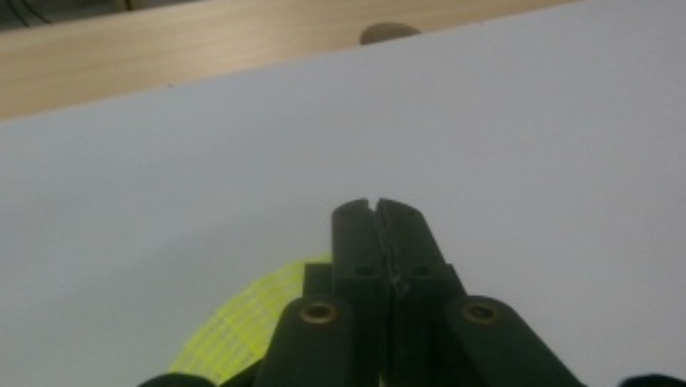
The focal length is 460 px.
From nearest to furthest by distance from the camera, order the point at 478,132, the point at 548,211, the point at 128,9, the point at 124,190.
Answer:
the point at 124,190
the point at 548,211
the point at 478,132
the point at 128,9

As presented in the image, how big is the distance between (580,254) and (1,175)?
257mm

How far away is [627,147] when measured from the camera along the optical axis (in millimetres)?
255

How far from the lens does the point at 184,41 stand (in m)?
0.30

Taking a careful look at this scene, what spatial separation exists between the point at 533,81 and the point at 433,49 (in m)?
0.06

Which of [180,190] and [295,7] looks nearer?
[180,190]

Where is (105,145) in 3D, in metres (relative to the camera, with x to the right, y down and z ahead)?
(-0.110, -0.022, 0.211)

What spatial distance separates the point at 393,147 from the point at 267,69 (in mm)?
85

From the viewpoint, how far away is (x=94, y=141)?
0.21m

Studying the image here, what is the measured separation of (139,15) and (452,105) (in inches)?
8.48

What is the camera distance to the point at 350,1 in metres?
0.35

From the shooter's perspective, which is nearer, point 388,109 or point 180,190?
point 180,190

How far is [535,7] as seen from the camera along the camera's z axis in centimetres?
37.4

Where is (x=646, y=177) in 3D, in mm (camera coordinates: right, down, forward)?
(157, -8, 243)

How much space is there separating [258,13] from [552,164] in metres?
0.22

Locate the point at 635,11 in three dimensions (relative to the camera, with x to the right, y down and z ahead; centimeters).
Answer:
(21.1, -13.2, 34.4)

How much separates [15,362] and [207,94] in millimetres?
146

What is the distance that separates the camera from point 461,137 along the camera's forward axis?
244mm

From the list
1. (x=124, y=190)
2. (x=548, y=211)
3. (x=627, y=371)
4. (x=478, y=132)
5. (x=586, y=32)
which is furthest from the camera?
(x=586, y=32)

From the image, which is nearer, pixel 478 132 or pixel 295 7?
pixel 478 132

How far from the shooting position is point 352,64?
269mm

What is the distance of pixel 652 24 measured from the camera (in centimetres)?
33.5

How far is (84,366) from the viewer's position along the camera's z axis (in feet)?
0.50
